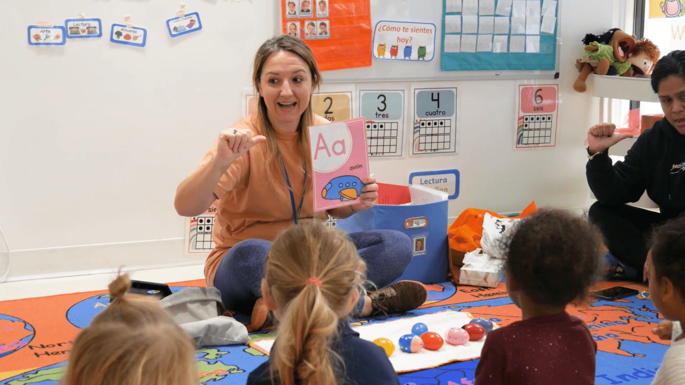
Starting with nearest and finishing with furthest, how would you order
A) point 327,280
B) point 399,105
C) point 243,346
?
1. point 327,280
2. point 243,346
3. point 399,105

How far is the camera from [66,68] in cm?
265

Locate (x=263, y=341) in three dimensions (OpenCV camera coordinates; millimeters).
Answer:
(-246, 461, 1970)

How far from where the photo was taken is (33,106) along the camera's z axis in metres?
2.63

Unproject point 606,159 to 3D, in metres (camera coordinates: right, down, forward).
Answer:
(1.08, -0.13, 2.59)

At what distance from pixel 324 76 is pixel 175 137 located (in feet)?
2.47

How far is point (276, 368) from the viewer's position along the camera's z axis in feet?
3.38

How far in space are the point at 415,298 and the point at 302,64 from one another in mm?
908

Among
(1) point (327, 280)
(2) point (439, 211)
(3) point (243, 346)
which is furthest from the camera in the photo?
(2) point (439, 211)

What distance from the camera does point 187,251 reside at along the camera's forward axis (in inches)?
117

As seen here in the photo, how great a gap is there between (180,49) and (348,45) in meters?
0.78

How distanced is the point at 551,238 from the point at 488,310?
1.23 metres

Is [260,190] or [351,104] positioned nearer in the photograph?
[260,190]

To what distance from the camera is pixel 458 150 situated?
3398 millimetres

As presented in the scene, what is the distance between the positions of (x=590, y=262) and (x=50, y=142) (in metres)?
2.29

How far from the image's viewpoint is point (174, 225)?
2932 mm

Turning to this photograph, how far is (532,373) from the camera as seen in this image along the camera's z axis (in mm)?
1097

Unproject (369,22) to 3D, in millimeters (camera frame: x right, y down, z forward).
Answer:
(129, -817, 3057)

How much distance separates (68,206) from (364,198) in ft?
4.55

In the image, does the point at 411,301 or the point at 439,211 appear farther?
the point at 439,211

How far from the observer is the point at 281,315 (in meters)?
1.14

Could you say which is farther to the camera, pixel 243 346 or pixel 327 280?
pixel 243 346

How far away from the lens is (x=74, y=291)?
2.57m
